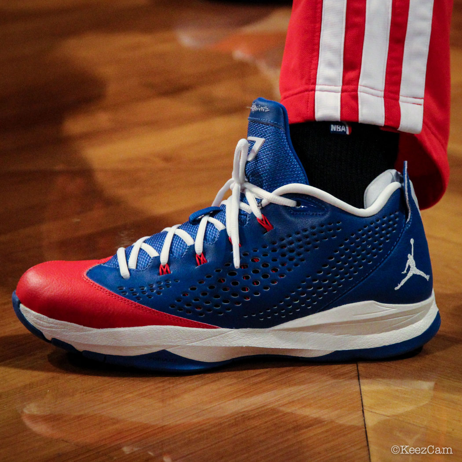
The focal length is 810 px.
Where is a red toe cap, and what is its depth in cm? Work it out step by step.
Pixel: (85, 298)
Opposite edges: (20, 279), (214, 326)
Span in pixels = √((214 - 20)² + (326 - 279)²) = 200 px
Actual span ≈ 14.5 cm
Distance = focal length × actual span / span in pixels = 810 × 14.5 / 200 = 58.7 cm
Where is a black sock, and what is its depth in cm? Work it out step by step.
Pixel: (343, 156)
Opposite edges: (294, 148), (394, 164)
Span in pixels = √((394 - 294)² + (164 - 148)²) = 101 px
Actual span ≈ 7.5 cm
Distance = focal length × actual span / span in pixels = 810 × 7.5 / 101 = 60.1 cm
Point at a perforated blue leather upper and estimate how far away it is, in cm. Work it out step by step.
Pixel: (284, 253)
Opposite edges: (94, 280), (422, 230)
Span in pixels = √((422 - 94)² + (280 - 230)²) = 332 px
Actual span ≈ 24.0 cm
Distance = focal length × actual span / span in pixels = 810 × 24.0 / 332 = 58.6 cm
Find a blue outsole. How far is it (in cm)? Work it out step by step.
Pixel: (193, 366)
Opposite edges: (18, 317), (419, 347)
Span in pixels = √((419 - 18)² + (347 - 317)²) = 402 px
Actual span ≈ 29.5 cm
Distance = focal length × actual span / span in pixels = 810 × 29.5 / 402 = 59.4 cm
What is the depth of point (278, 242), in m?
0.58
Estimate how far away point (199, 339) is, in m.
0.59
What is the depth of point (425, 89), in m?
0.60
